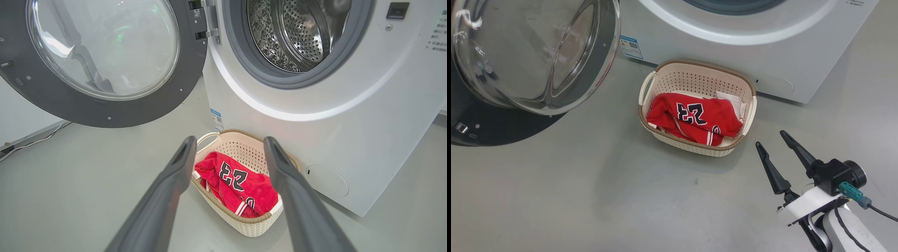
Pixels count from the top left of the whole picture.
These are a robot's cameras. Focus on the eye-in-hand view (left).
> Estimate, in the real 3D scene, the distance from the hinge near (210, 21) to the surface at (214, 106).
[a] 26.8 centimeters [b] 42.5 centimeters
[a] 26.8 centimeters
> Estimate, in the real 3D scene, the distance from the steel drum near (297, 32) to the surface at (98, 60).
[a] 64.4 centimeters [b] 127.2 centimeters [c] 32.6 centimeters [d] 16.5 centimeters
[a] 64.4 centimeters
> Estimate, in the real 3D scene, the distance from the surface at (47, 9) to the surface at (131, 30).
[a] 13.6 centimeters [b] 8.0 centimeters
[a] 13.6 centimeters
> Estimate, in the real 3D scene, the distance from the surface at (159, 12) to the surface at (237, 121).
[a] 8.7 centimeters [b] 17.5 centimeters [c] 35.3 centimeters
[c] 35.3 centimeters
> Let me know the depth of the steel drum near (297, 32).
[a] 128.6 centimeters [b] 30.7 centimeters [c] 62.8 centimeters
[c] 62.8 centimeters
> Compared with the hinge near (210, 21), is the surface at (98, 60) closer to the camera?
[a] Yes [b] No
[a] Yes
